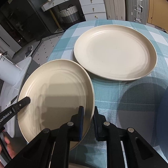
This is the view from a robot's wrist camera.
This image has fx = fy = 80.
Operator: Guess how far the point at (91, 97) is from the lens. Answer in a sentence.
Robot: I'd estimate 4.9 in.
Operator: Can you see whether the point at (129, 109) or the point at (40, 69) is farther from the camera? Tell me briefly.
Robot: Farther: the point at (40, 69)
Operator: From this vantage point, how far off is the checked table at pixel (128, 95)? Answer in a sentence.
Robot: It's 4.8 in away.
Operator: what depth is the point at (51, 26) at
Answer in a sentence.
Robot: It's 46.7 in away.
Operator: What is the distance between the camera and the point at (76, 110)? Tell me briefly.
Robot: Looks like 5.2 in.
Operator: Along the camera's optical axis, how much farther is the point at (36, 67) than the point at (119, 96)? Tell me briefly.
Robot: 15.1 in farther.
